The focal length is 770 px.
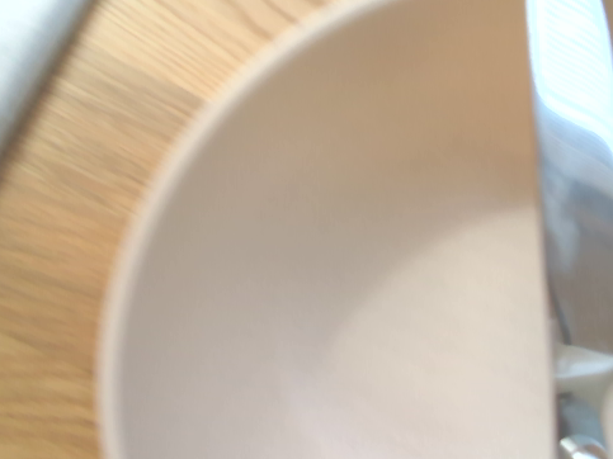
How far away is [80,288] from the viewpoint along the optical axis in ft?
0.957

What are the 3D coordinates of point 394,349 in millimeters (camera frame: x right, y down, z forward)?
(32, 44, 284)

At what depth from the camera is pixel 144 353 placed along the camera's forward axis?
0.662ft

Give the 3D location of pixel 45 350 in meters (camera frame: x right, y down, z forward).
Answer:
(-0.097, 0.045, 0.291)

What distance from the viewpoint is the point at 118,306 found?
7.41 inches

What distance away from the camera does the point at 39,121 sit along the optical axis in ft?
0.956

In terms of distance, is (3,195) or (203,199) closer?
(203,199)

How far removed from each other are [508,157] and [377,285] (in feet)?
0.216

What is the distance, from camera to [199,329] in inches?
9.08

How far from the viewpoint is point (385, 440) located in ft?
0.921

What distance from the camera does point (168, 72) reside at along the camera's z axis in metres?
0.293

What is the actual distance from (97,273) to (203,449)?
9.3 centimetres

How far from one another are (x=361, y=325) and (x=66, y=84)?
0.142 metres

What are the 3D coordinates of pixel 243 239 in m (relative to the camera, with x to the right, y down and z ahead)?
(-0.020, 0.003, 0.240)

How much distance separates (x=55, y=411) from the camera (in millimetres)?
291

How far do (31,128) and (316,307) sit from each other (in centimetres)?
12.6

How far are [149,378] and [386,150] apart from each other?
0.111 m

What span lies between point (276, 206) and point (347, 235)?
36mm

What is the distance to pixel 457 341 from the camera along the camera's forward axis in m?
0.285
